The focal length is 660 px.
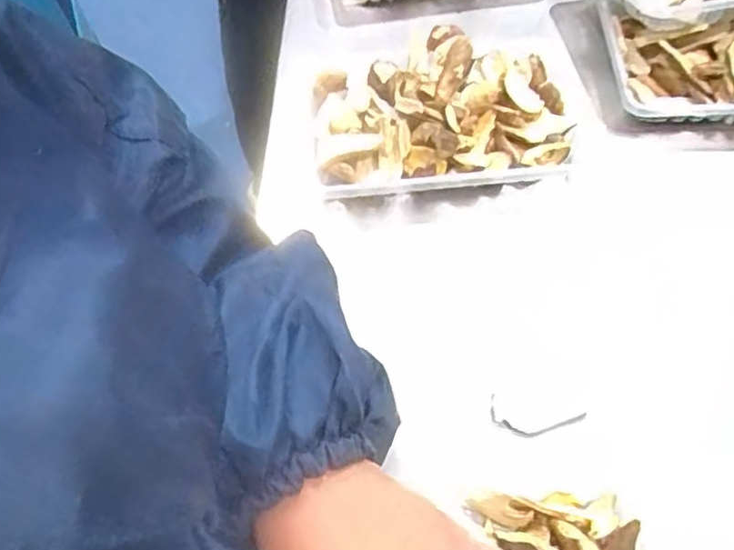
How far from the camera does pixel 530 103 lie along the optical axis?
50.2 centimetres

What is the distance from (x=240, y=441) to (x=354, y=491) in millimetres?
58

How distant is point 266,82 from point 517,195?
0.807m

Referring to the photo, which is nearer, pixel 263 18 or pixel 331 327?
pixel 331 327

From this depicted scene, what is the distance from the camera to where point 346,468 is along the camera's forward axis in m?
0.295

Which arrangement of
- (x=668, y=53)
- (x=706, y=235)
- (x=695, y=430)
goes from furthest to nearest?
1. (x=668, y=53)
2. (x=706, y=235)
3. (x=695, y=430)

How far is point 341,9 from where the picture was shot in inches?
24.13

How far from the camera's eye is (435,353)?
1.631 feet

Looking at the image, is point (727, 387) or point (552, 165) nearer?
point (727, 387)

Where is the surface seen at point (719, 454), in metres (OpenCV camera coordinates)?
(0.212, 0.108, 0.404)

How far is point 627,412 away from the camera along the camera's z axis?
435mm

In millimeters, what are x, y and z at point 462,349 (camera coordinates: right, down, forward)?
(70, 55, 487)

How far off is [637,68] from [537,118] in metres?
0.109

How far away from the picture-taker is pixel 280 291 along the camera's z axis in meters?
0.318

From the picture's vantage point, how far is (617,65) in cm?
52.0

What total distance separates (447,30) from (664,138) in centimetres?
19.0

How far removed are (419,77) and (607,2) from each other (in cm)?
19.9

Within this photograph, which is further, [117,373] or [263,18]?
[263,18]

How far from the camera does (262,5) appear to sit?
1.078 metres

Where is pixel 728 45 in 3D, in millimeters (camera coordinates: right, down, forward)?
(283, -179, 525)

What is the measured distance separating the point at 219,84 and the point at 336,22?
0.720 meters

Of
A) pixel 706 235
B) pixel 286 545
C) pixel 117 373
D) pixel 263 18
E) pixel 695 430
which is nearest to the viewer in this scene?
pixel 117 373

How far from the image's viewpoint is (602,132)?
1.690 feet
